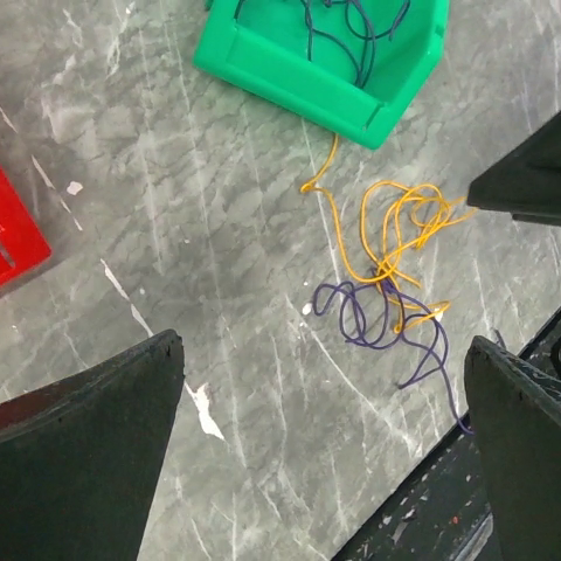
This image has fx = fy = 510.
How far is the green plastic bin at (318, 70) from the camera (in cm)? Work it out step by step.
True size ≈ 12.2 cm
Edge pixels: (212, 74), (430, 74)
Size in pixels = 430 - 212 = 218 px
Distance from the camera = focal length · true size / size in pixels = 510 · 12.2 / 218 = 28.5 cm
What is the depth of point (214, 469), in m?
0.273
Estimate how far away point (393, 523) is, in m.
0.327
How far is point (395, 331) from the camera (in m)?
0.346
